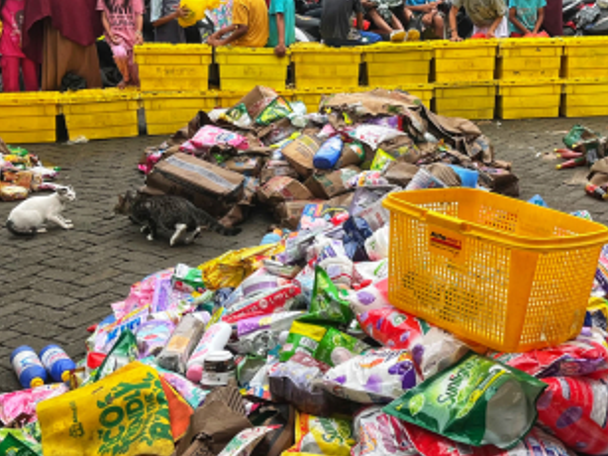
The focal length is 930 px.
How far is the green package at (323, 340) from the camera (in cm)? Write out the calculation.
Edge pixels: (283, 340), (367, 348)
Actual size ≈ 31.0 cm
Apparent size = √((367 − 283)² + (348 − 340)²) = 84 px
Depth = focal length × actual size ÷ apparent size = 930 × 31.0 ÷ 84 = 343.2 cm
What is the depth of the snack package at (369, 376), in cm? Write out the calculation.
Edge pixels: (322, 386), (411, 356)
Actual size ≈ 31.3 cm
Apparent size = √((411 − 322)² + (386 − 356)²) = 94 px
Depth = focal length × actual size ÷ apparent size = 930 × 31.3 ÷ 94 = 309.7 cm
